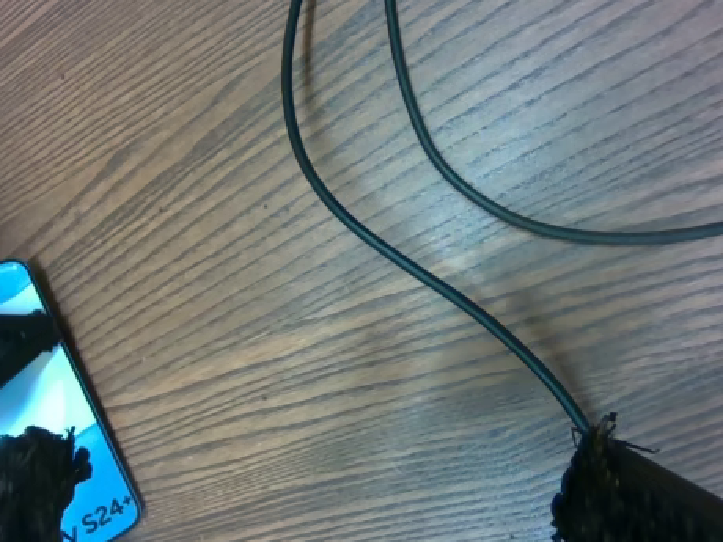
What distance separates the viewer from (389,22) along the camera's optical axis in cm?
22.0

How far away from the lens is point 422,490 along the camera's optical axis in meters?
0.224

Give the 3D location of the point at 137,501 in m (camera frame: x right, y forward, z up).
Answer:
(-0.119, 0.262, -0.123)

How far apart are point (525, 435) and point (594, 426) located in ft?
0.086

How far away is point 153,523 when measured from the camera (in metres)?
0.261

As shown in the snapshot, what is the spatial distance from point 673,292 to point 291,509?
0.616ft

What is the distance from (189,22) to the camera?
0.247 metres

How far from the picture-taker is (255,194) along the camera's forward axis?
240 mm

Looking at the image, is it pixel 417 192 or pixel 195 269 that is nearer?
pixel 417 192

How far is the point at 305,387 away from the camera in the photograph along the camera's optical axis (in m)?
0.237

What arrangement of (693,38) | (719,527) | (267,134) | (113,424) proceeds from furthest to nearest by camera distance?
(113,424) > (267,134) > (693,38) > (719,527)

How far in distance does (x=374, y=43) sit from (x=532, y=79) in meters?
0.068

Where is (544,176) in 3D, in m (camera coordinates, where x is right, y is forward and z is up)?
(0.072, 0.208, 0.037)

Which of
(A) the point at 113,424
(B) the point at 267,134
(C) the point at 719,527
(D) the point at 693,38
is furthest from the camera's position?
(A) the point at 113,424

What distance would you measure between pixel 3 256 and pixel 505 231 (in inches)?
10.95

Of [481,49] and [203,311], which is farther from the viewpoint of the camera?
[203,311]

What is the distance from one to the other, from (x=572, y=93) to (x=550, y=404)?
0.123 metres

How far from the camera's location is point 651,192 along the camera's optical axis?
198 mm

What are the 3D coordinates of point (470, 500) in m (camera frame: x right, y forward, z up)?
(0.046, 0.219, -0.097)

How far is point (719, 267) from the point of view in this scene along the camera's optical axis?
0.634 ft

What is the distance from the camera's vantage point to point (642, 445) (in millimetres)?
202

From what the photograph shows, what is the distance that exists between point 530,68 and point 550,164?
0.129 feet

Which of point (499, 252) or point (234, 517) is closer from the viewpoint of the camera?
point (499, 252)
